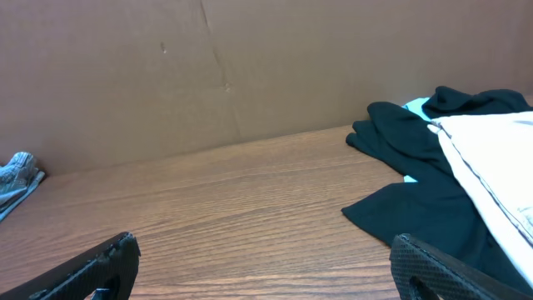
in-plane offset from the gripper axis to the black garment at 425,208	right 19 centimetres / down 13 centimetres
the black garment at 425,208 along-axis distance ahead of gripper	19 centimetres
